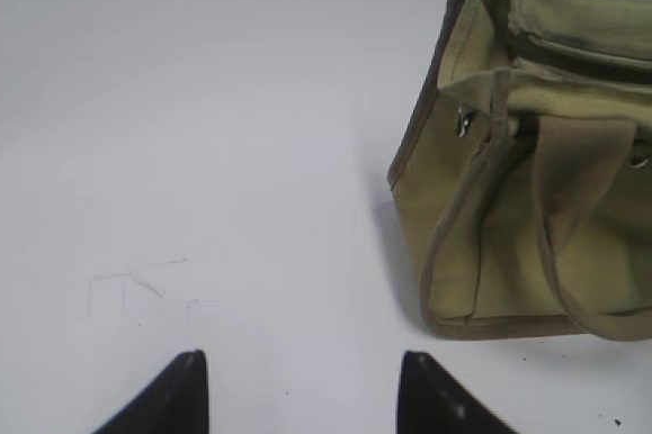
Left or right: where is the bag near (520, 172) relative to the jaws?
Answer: Right
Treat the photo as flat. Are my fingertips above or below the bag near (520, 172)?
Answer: Below
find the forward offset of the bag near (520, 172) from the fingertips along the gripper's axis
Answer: ~0.090m
